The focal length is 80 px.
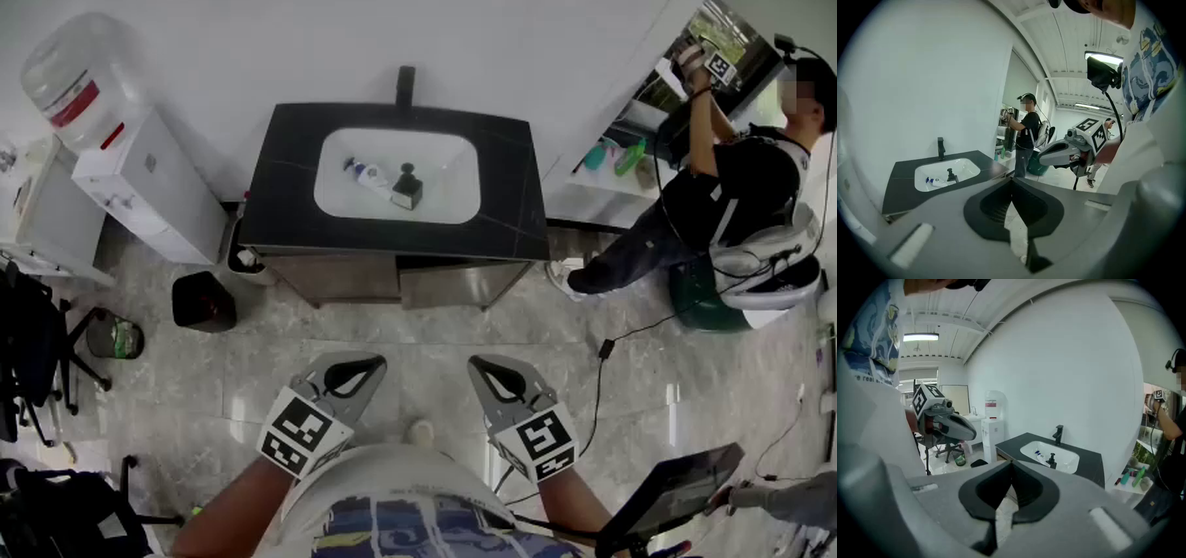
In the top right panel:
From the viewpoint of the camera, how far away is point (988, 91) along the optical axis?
0.832m

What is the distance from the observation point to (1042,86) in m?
2.161

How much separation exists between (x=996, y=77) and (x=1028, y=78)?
124.0 centimetres

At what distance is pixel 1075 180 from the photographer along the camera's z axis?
5.752 ft

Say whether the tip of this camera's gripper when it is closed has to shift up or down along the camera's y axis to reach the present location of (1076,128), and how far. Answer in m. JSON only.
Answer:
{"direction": "up", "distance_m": 0.082}

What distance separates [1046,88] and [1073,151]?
310.5cm

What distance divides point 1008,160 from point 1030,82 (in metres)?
1.941

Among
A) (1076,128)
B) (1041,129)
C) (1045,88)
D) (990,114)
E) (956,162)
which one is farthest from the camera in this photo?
(1045,88)

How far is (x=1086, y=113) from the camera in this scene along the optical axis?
3041mm

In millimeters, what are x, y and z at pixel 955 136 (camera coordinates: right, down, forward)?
(-527, -19, 672)

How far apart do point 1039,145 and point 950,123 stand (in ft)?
3.309

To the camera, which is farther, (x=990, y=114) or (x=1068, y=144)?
(x=990, y=114)

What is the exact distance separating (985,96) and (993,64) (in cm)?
42.1

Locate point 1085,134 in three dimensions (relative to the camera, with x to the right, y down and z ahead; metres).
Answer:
(0.174, -0.009, 0.158)

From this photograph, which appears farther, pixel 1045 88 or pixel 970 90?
pixel 1045 88

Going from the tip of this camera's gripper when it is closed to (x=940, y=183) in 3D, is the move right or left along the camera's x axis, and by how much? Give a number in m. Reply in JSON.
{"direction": "left", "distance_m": 0.501}

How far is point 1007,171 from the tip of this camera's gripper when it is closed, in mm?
582

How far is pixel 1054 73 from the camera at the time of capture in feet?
6.314

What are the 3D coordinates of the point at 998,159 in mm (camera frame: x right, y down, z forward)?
(-246, 365, 1406)

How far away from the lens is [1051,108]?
136.37 inches

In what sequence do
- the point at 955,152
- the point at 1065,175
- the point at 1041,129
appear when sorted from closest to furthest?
1. the point at 955,152
2. the point at 1041,129
3. the point at 1065,175

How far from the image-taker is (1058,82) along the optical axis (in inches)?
93.58

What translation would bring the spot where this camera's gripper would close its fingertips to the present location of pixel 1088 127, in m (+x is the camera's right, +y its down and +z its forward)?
(0.182, -0.082, 0.052)

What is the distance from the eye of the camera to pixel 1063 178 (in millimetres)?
1850

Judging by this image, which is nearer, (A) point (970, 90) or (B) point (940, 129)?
(B) point (940, 129)

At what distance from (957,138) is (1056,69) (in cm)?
287.7

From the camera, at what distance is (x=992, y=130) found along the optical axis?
102.4 centimetres
